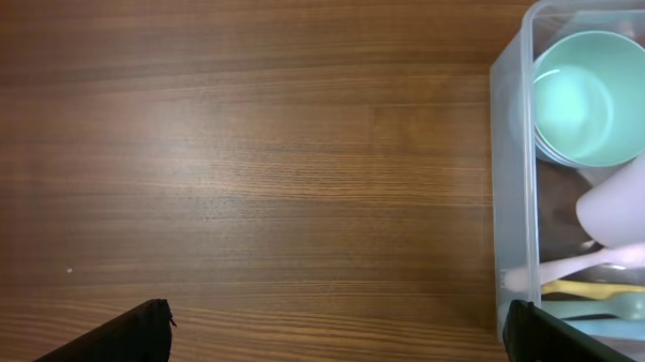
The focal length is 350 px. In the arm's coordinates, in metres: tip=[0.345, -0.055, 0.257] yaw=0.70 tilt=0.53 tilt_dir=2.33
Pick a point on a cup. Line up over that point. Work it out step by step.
Cup: pixel (639, 206)
Spot straight below the gripper: (348, 244)
Gap right in the picture ~ 0.229 m
Gap up in the picture ~ 0.039 m
Picture right, in the arm's axes = (cos(yaw), sin(yaw)) = (cos(0.70), sin(0.70)) = (0.765, 0.644)
Picture up, in the arm's axes = (-sin(yaw), cos(yaw)) = (-0.644, 0.765)
Move = gap right * picture right + gap up * picture up = 0.229 * (0.765, 0.644) + 0.039 * (-0.644, 0.765) = (0.150, 0.177) m
New position = tip + move = (0.345, -0.055) + (0.150, 0.177) = (0.495, 0.122) m
Distance to move = sqrt(0.150**2 + 0.177**2) = 0.232 m
Lined up already (within 0.02 m)? 0.232 >= 0.02, so no
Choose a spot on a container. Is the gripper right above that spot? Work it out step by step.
Container: pixel (509, 214)
Spot straight below the gripper: (348, 244)
Gap right in the picture ~ 0.146 m
Gap up in the picture ~ 0.032 m
Picture right, in the arm's axes = (cos(yaw), sin(yaw)) = (cos(0.70), sin(0.70)) = (0.765, 0.644)
Picture up, in the arm's axes = (-sin(yaw), cos(yaw)) = (-0.644, 0.765)
Move = gap right * picture right + gap up * picture up = 0.146 * (0.765, 0.644) + 0.032 * (-0.644, 0.765) = (0.091, 0.119) m
New position = tip + move = (0.345, -0.055) + (0.091, 0.119) = (0.436, 0.064) m
Distance to move = sqrt(0.091**2 + 0.119**2) = 0.150 m
Lined up (within 0.02 m)? 0.150 >= 0.02, so no
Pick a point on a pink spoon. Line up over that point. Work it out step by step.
Pink spoon: pixel (582, 266)
Spot straight below the gripper: (348, 244)
Gap right in the picture ~ 0.234 m
Gap up in the picture ~ -0.018 m
Picture right, in the arm's axes = (cos(yaw), sin(yaw)) = (cos(0.70), sin(0.70)) = (0.765, 0.644)
Picture up, in the arm's axes = (-sin(yaw), cos(yaw)) = (-0.644, 0.765)
Move = gap right * picture right + gap up * picture up = 0.234 * (0.765, 0.644) + (-0.018) * (-0.644, 0.765) = (0.191, 0.137) m
New position = tip + move = (0.345, -0.055) + (0.191, 0.137) = (0.536, 0.082) m
Distance to move = sqrt(0.191**2 + 0.137**2) = 0.235 m
Lined up already (within 0.02 m)? 0.235 >= 0.02, so no
